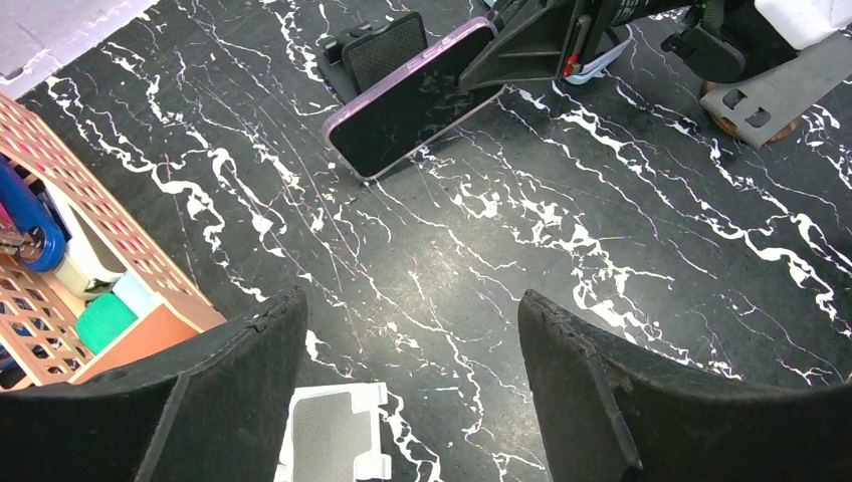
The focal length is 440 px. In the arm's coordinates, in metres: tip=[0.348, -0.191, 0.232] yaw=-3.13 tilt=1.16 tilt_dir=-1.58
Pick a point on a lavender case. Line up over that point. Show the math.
Lavender case: at (480, 22)
Where the gripper would land: (402, 340)
Error right in the image ≈ 0.053 m
Error up in the image ≈ 0.218 m
Image right, in the arm's axes = (cos(yaw), sin(yaw)) = (cos(-3.13), sin(-3.13)) = (-1.000, -0.012)
Image up, in the arm's axes = (-sin(yaw), cos(yaw)) = (0.012, -1.000)
Move = error right * image right + error up * image up = 0.053 * (-1.000, -0.012) + 0.218 * (0.012, -1.000) = (-0.050, -0.219) m
New position = tip + move = (0.348, -0.191) + (-0.050, -0.219) = (0.298, -0.410) m
Length of the move = sqrt((-0.050)^2 + (-0.219)^2) = 0.225 m
Already lined up (within 0.02 m)? 0.225 >= 0.02, so no
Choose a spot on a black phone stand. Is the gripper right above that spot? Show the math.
Black phone stand: at (371, 49)
Where the gripper would land: (402, 340)
Error right in the image ≈ -0.027 m
Error up in the image ≈ 0.203 m
Image right, in the arm's axes = (cos(yaw), sin(yaw)) = (cos(-3.13), sin(-3.13)) = (-1.000, -0.012)
Image up, in the arm's axes = (-sin(yaw), cos(yaw)) = (0.012, -1.000)
Move = error right * image right + error up * image up = -0.027 * (-1.000, -0.012) + 0.203 * (0.012, -1.000) = (0.029, -0.203) m
New position = tip + move = (0.348, -0.191) + (0.029, -0.203) = (0.377, -0.394) m
Length of the move = sqrt(0.029^2 + (-0.203)^2) = 0.205 m
Lined up (within 0.02 m)? 0.205 >= 0.02, so no
